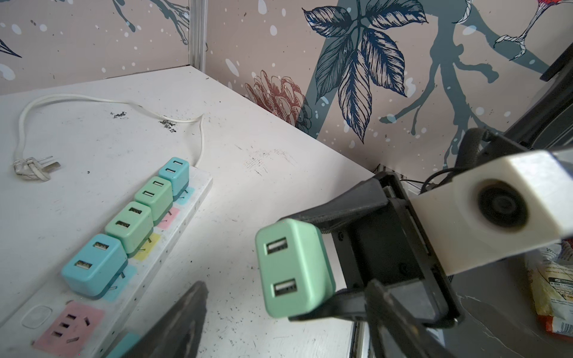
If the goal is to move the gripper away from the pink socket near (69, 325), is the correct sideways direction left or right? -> right
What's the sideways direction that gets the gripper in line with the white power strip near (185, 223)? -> left
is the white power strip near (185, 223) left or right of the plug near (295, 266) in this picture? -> left
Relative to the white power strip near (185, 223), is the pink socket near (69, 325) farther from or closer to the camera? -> closer
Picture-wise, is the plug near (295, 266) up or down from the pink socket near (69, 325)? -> up
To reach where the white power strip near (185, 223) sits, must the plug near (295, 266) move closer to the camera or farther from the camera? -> farther
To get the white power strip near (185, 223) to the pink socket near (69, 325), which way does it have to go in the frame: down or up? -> down
